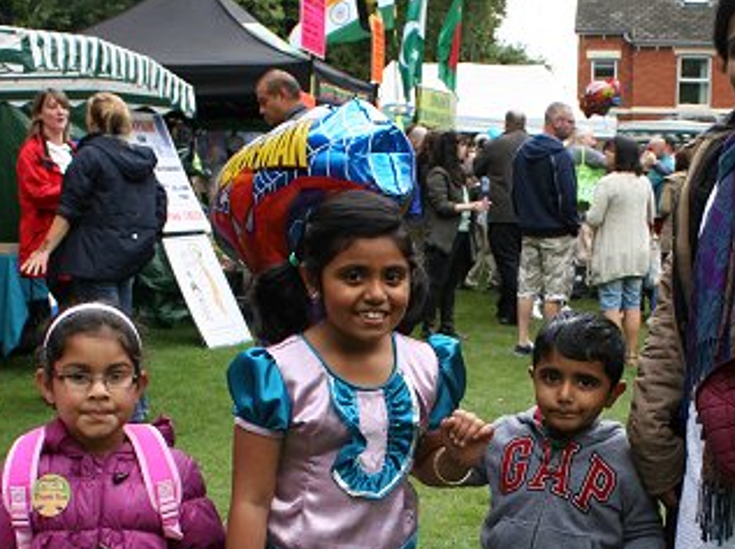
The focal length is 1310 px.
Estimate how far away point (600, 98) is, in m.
10.371
